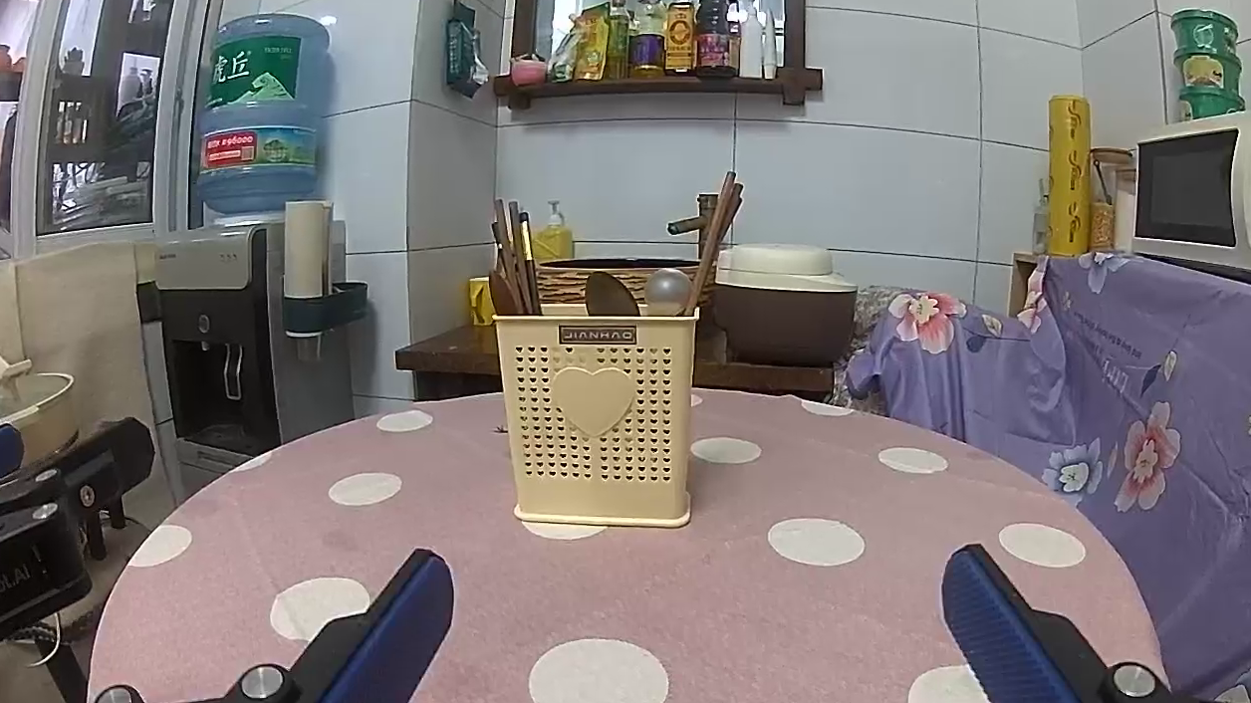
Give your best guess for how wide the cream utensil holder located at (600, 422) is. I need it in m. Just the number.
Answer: 0.130
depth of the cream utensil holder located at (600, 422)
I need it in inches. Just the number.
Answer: 16.6
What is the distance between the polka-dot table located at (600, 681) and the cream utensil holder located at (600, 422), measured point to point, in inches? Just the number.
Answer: 7.5
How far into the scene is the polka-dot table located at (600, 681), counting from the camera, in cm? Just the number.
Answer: 27.4
